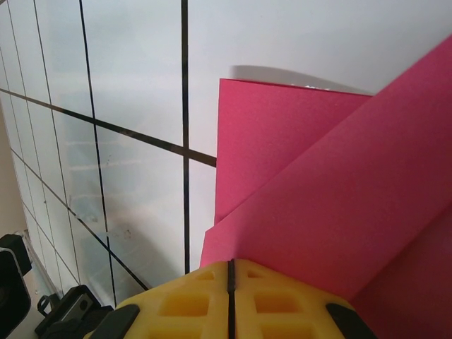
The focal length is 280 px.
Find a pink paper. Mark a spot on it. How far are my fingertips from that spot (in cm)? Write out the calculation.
Where the fingertips would meet: at (231, 275), depth: about 9.3 cm
Pink paper: at (340, 212), depth: about 6.7 cm
Ahead = object depth - fingertip depth = 6.7 - 9.3 = -2.6 cm
Right of the fingertips: about 2.6 cm
Down from the fingertips: about -2.5 cm
Straight-line distance = sqrt(ahead^2 + right^2 + down^2) = sqrt((-2.6)^2 + 2.6^2 + (-2.5)^2) = 4.4 cm
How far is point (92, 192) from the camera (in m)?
0.22
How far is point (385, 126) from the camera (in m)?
0.06
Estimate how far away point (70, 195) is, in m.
0.27
